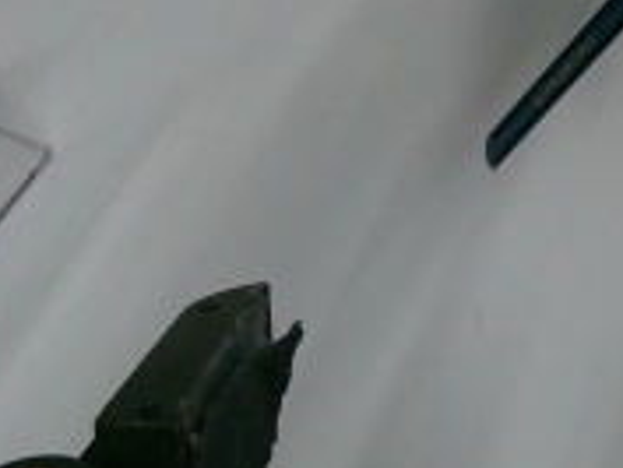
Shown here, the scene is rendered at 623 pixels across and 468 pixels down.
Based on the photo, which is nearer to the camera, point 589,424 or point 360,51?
point 589,424

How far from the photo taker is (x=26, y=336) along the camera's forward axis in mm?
254

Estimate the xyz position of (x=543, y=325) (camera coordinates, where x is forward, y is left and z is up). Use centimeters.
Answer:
(23.5, -7.4, -2.9)

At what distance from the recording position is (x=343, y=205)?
0.879 ft

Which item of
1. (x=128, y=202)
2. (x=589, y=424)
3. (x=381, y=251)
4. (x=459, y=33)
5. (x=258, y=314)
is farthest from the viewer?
(x=459, y=33)

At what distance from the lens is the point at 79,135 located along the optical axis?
29.6cm

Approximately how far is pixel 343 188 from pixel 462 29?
0.294 ft

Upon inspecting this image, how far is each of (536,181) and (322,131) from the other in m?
0.08

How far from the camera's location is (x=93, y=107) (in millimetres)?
303

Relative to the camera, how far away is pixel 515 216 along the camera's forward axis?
25.8cm

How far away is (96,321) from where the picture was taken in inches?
10.01

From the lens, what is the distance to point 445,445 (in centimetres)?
21.9

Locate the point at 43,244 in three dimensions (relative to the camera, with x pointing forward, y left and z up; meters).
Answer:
(0.273, 0.089, -0.004)

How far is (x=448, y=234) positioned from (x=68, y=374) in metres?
0.13

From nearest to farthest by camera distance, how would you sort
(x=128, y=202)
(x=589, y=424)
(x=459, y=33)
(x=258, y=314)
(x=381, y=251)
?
(x=258, y=314)
(x=589, y=424)
(x=381, y=251)
(x=128, y=202)
(x=459, y=33)

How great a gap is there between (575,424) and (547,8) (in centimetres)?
17.6

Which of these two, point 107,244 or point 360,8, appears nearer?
point 107,244

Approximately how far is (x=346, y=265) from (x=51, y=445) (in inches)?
4.12

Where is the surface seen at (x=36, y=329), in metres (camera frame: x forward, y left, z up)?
(0.255, 0.086, -0.031)

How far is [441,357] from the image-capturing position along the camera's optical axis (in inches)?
9.21

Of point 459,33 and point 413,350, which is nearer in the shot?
point 413,350

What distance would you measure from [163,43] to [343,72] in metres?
0.07

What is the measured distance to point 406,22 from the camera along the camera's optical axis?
1.022 feet
